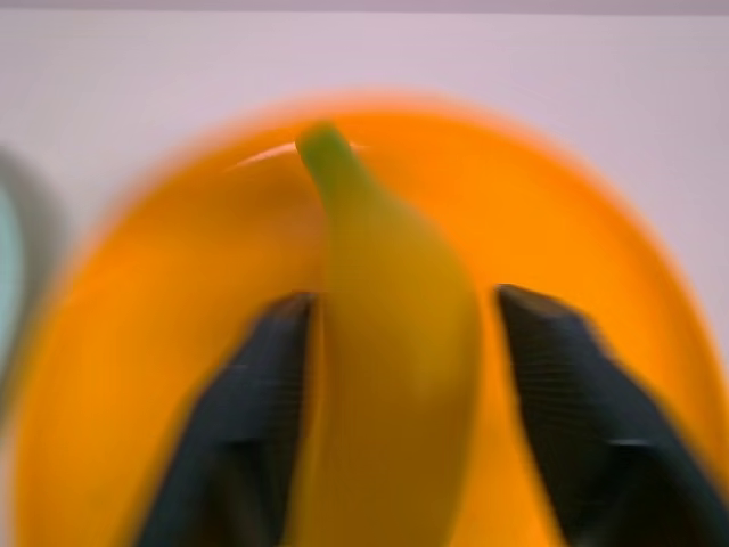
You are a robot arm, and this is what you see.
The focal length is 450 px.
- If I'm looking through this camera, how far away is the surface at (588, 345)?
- 7.2 centimetres
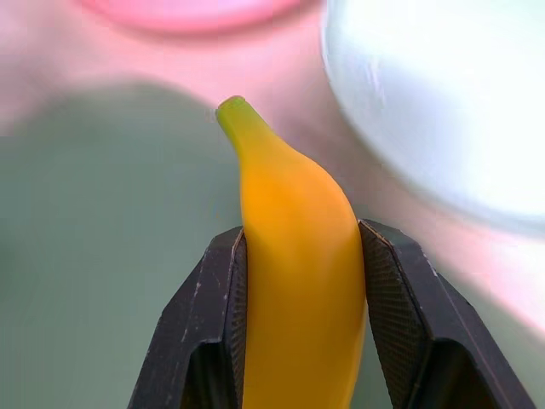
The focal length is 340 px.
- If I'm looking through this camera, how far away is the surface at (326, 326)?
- 8.1 centimetres
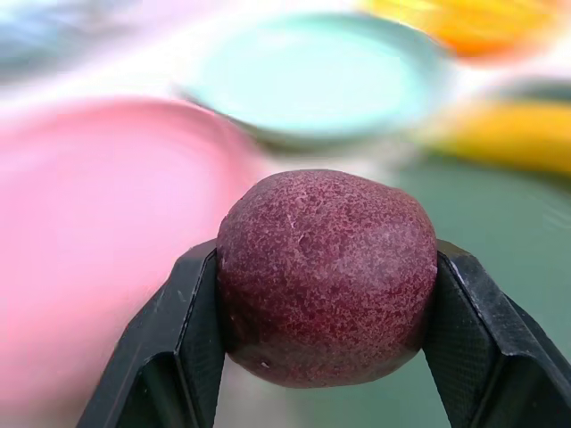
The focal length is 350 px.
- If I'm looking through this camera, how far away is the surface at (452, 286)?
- 7.3 centimetres
